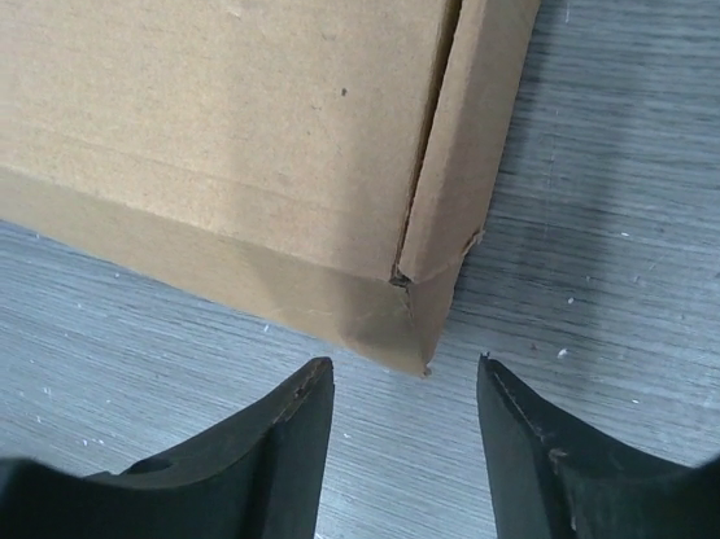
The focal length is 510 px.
What forward advance puts the fingertips level with the box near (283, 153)?
0.015 metres
does the gripper need to shift right to line up with the box
[A] No [B] Yes
A
